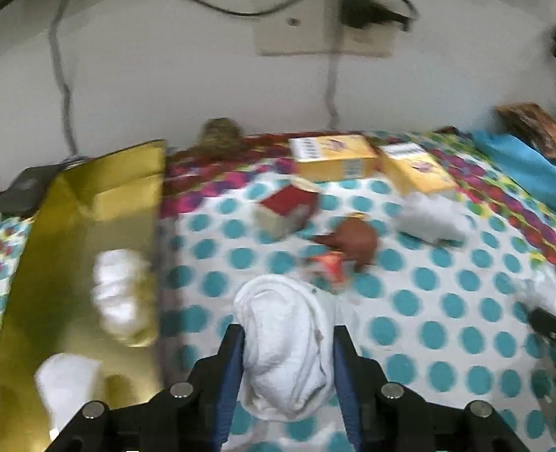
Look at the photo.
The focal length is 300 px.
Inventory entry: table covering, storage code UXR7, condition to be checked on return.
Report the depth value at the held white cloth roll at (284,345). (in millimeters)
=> The depth is 108 millimeters.
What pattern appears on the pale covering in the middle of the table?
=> Teal polka dots
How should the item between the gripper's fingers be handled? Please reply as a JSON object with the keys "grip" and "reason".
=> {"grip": "gentle but secure", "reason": "The item appears soft and could be squashed or slip loose."}
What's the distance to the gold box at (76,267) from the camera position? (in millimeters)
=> Roughly 256 millimeters.
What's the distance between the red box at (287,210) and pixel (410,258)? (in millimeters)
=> Straight line: 117 millimeters.
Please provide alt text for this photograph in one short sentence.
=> A gripper holds a soft white bundle above a cluttered table beside an open box.
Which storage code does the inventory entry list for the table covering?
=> The storage code listed for the table covering is UXR7.
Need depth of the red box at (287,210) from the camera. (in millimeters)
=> Around 251 millimeters.
